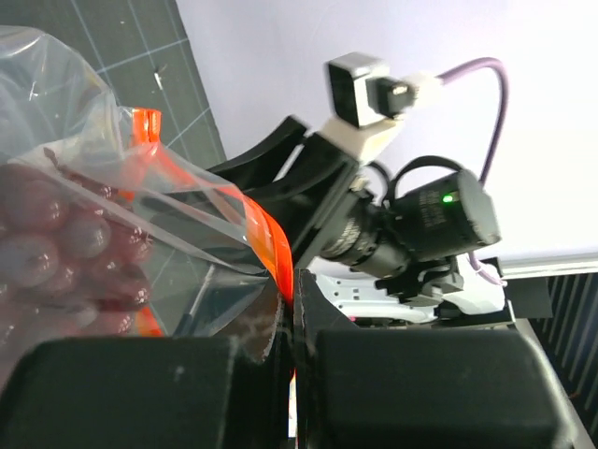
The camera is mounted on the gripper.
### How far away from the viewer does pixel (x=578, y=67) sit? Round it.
59 centimeters.

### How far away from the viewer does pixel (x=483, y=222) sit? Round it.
25 centimeters.

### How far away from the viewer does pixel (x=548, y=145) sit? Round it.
67 centimeters.

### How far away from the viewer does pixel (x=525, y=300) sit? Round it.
89 centimeters.

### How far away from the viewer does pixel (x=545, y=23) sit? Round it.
56 centimeters.

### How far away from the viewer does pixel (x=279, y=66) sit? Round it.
63 centimeters.

